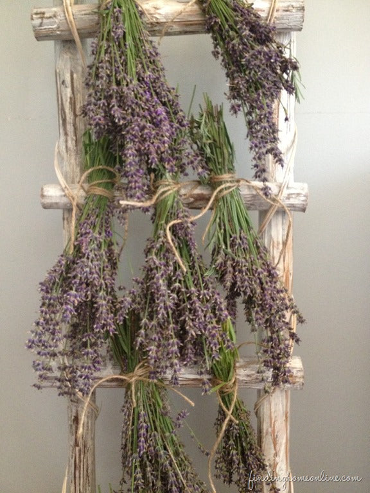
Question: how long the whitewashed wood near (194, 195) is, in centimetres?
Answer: About 36.3 cm

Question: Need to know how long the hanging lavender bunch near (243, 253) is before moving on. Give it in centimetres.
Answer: About 37.8 cm

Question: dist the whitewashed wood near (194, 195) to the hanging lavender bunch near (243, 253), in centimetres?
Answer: About 11.0 cm

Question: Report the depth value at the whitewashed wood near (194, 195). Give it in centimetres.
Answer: About 111.0 cm

